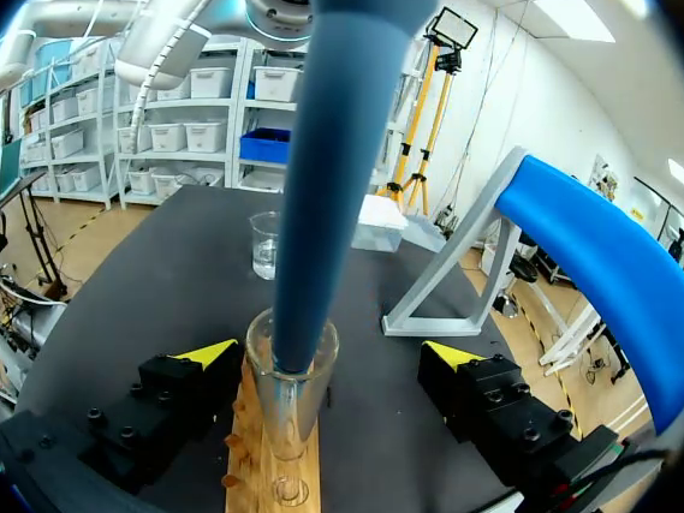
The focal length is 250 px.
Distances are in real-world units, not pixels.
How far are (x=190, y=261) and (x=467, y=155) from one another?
2.518 m

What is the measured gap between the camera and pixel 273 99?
1366 millimetres

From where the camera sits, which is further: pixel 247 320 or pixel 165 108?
pixel 165 108

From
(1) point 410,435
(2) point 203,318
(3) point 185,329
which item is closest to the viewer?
(1) point 410,435

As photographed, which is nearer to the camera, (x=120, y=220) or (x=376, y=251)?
(x=376, y=251)

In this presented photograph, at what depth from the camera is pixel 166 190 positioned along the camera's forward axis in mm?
1643

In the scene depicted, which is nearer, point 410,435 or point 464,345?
point 410,435

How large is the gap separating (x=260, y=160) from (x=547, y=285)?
10.391 feet

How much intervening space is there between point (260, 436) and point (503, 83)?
297.3 cm

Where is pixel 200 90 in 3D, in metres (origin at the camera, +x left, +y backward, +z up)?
(0.987, -1.297, 1.175)

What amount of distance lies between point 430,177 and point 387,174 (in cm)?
69.0

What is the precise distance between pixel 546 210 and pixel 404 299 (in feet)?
0.650

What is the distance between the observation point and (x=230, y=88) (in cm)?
145.4

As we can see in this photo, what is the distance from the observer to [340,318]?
1.088 feet

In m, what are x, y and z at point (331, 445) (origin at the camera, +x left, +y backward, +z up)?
(0.008, -0.191, -0.178)

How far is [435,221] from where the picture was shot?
2562mm

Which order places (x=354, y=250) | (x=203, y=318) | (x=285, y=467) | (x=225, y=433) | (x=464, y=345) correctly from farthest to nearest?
(x=354, y=250)
(x=464, y=345)
(x=203, y=318)
(x=225, y=433)
(x=285, y=467)

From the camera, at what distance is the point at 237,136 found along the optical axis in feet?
4.923

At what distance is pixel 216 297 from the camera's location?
1.019 feet

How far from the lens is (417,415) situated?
23.1 cm

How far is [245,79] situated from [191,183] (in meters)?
0.912

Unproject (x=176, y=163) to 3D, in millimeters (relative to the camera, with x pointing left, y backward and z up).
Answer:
(1448, -1774, 816)

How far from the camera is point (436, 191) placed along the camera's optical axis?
2386 mm
